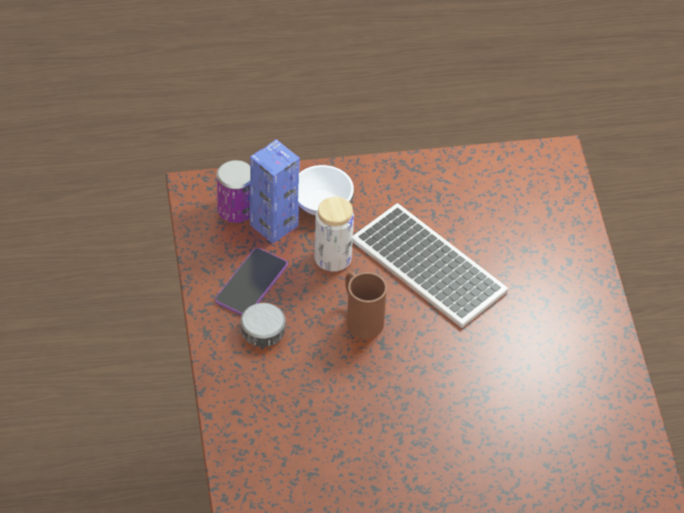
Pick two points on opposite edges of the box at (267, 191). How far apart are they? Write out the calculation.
Real size ≈ 9.3 cm
Opposite edges: (250, 191), (298, 191)
Apparent size = 298 - 250 = 48 px
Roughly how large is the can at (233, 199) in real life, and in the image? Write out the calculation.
Real size ≈ 12.6 cm
Opposite edges: (233, 160), (233, 222)
Apparent size = 222 - 160 = 62 px
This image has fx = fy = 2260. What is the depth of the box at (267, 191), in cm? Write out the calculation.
Depth = focal length × real size / apparent size = 2260 × 9.3 / 48 = 437.9 cm
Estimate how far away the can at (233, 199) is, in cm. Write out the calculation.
Depth = focal length × real size / apparent size = 2260 × 12.6 / 62 = 459.3 cm
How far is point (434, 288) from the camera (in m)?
4.353
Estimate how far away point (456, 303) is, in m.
4.335
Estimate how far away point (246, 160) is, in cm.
569.4
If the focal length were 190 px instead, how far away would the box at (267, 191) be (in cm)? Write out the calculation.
Depth = focal length × real size / apparent size = 190 × 9.3 / 48 = 36.8 cm
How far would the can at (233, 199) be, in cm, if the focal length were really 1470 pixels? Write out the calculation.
Depth = focal length × real size / apparent size = 1470 × 12.6 / 62 = 298.7 cm
